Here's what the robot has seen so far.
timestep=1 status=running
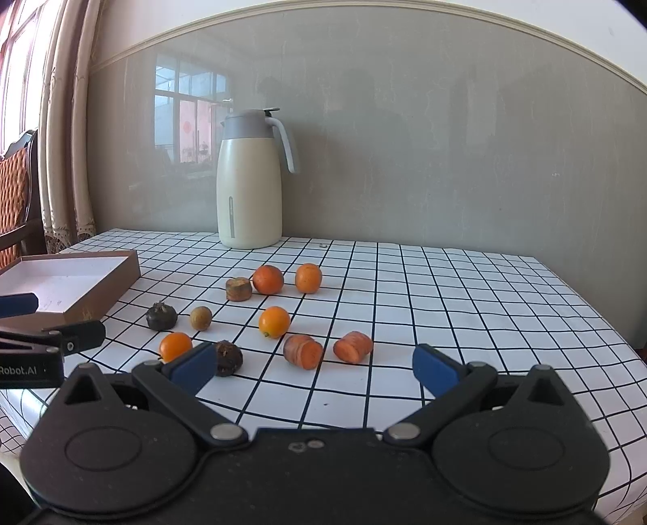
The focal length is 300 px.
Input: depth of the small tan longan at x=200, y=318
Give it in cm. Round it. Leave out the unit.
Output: 31
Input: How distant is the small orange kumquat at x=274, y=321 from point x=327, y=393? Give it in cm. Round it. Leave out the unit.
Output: 10
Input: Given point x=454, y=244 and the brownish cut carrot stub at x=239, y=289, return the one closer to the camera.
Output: brownish cut carrot stub at x=239, y=289
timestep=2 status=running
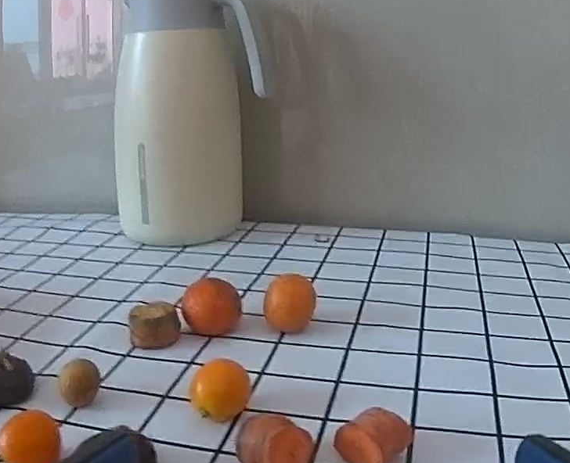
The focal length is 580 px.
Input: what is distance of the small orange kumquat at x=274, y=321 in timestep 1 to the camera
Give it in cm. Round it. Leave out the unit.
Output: 30
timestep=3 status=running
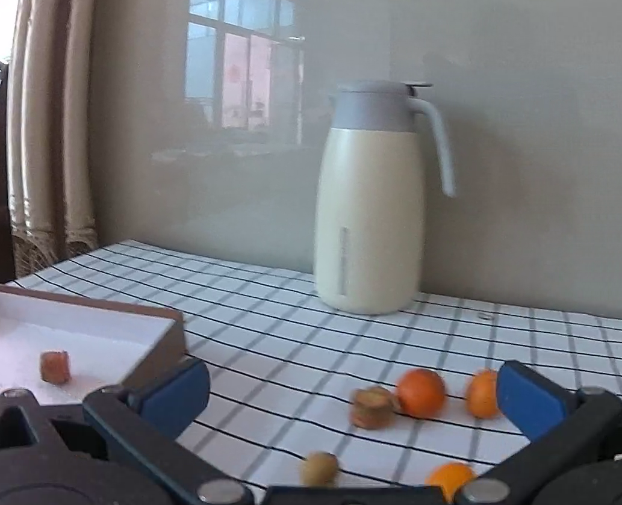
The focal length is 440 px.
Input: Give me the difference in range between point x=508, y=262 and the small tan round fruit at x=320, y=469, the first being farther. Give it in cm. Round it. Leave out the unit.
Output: 30
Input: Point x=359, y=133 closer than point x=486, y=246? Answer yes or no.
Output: yes
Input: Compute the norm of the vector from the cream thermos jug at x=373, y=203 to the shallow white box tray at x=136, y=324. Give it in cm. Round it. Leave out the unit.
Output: 28
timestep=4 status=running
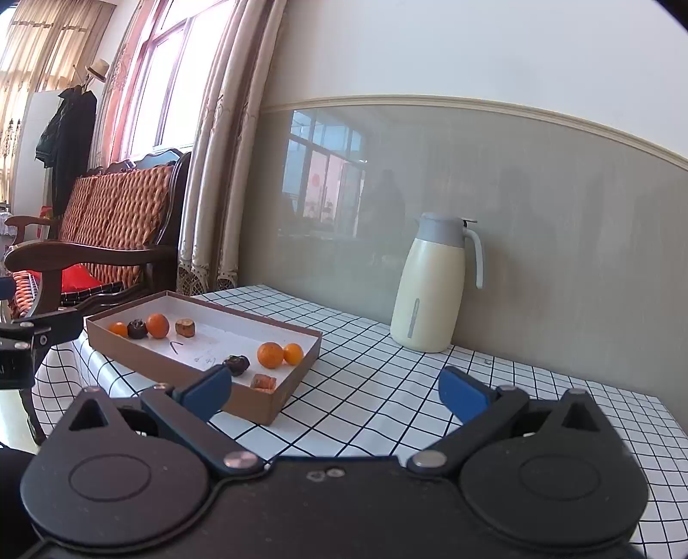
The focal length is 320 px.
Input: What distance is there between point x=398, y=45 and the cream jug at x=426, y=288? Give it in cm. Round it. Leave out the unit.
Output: 67
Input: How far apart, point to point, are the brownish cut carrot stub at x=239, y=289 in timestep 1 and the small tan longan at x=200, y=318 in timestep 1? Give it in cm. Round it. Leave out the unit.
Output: 8
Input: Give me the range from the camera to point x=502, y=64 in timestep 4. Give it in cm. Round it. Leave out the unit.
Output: 55
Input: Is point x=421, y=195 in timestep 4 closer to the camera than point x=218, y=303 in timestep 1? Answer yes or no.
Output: no
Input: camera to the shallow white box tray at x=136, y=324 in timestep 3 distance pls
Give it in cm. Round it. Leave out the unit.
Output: 43
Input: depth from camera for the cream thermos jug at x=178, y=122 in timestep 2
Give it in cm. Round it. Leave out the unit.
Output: 55
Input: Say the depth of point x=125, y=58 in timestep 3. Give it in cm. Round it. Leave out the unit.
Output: 76
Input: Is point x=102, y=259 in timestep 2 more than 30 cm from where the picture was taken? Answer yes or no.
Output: yes
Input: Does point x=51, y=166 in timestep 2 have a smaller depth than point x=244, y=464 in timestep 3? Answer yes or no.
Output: no
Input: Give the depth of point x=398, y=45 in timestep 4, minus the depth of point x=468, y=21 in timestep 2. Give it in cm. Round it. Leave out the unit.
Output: 10
